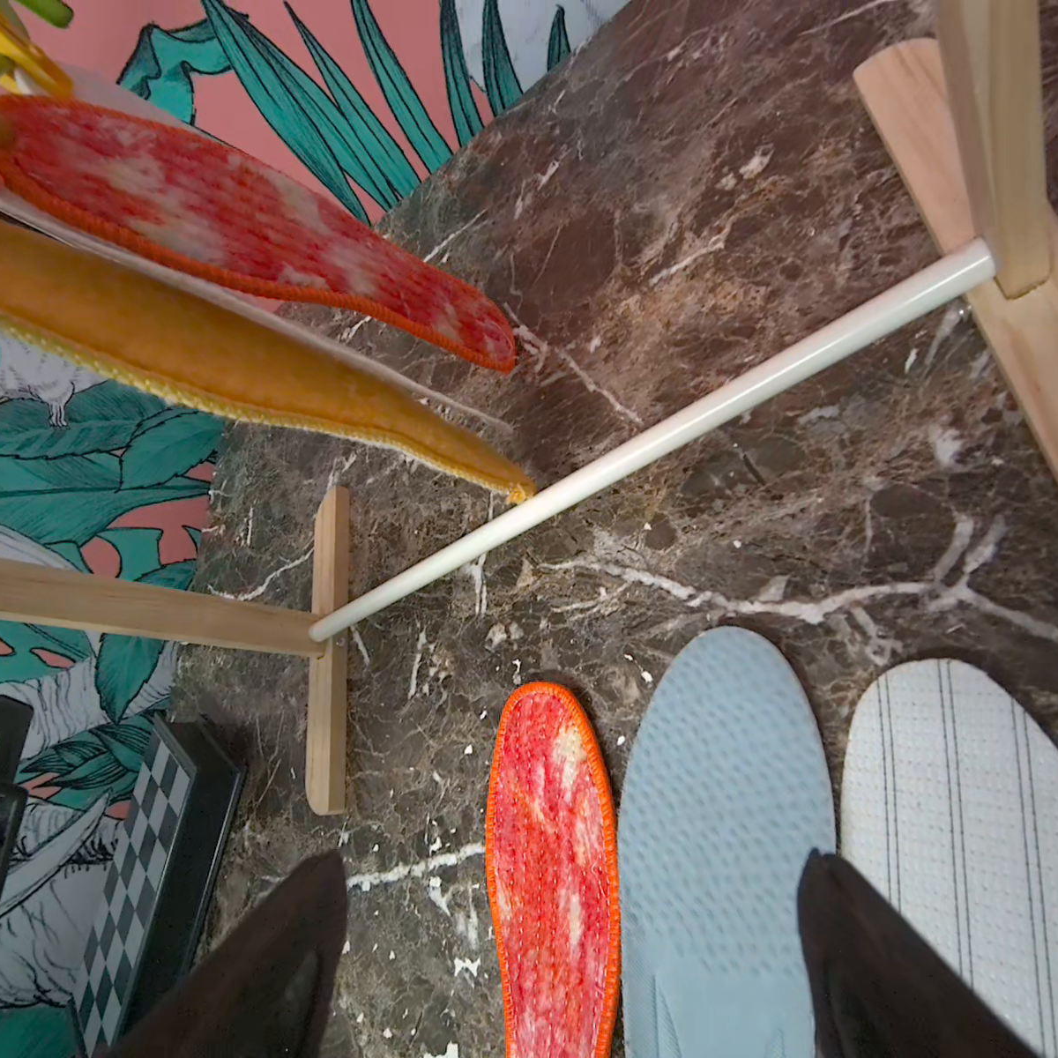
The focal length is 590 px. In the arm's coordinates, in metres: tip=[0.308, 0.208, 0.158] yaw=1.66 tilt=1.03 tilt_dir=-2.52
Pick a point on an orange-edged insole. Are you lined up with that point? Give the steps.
Orange-edged insole: at (552, 868)
Where the gripper would land, going straight down: (848, 835)
Offset right in the picture ≈ -0.126 m
Offset up in the picture ≈ -0.018 m
Picture right, in the arm's axes = (cos(yaw), sin(yaw)) = (cos(1.66), sin(1.66)) = (-0.089, 0.996)
Picture up, in the arm's axes = (-sin(yaw), cos(yaw)) = (-0.996, -0.089)
Move = offset right × picture right + offset up × picture up = -0.126 × (-0.089, 0.996) + (-0.018) × (-0.996, -0.089) = (0.029, -0.124) m
Goal = tip + move = (0.308, 0.208) + (0.029, -0.124) = (0.337, 0.084) m
Length of the move = √(0.029² + (-0.124)²) = 0.127 m
Lined up (within 0.02 m)? 0.127 ≥ 0.02, so no
